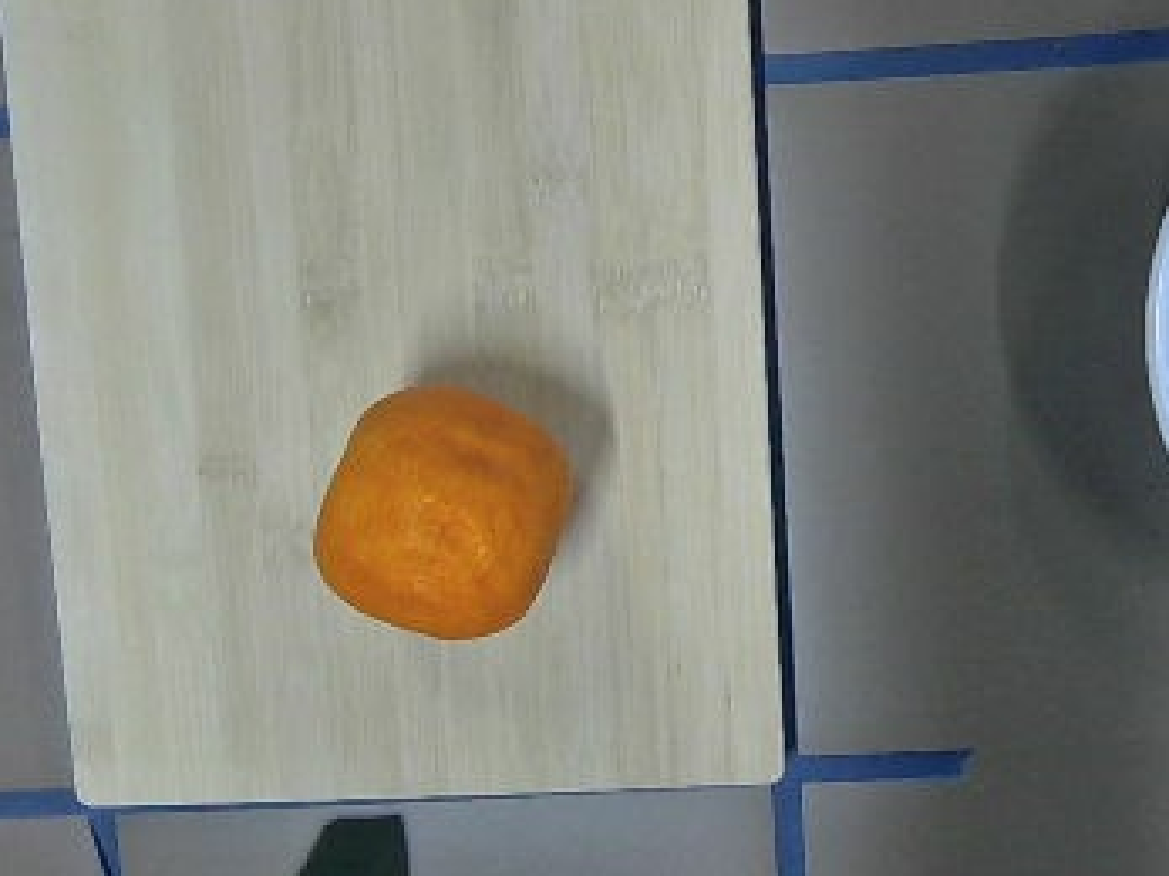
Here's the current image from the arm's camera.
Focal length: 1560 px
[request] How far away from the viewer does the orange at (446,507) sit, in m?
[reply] It's roughly 0.449 m from the lens.
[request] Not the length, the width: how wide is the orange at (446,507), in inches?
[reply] Just about 2.7 in.
